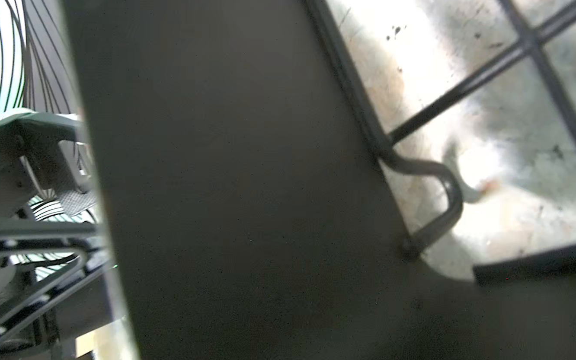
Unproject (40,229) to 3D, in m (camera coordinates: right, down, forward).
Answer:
(-0.089, 0.016, 0.131)

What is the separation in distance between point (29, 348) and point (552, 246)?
394 mm

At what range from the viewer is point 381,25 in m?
0.084

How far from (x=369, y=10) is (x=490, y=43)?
39 millimetres

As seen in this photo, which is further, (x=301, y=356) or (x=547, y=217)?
(x=547, y=217)

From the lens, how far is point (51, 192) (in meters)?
0.230

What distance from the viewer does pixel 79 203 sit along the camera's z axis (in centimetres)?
23.4

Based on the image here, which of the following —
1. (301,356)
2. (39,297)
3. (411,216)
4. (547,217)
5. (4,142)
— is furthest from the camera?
(4,142)

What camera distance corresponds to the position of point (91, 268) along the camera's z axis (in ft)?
0.467

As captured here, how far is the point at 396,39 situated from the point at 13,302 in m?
0.170

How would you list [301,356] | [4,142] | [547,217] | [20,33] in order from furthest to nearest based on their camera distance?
[20,33] > [4,142] > [547,217] > [301,356]

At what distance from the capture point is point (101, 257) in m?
0.141

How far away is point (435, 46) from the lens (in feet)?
0.235

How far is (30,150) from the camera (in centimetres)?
21.7

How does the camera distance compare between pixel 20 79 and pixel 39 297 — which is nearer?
pixel 39 297

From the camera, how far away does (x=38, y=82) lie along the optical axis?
49.7 cm

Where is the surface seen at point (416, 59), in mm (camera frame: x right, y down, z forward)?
(37, -33, 77)

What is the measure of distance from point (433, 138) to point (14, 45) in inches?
23.21

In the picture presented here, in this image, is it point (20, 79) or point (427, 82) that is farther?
point (20, 79)

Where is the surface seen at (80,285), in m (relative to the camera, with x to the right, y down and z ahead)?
(-0.084, 0.040, 0.146)

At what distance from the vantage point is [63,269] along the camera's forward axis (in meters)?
0.142

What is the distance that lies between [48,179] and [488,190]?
256 mm
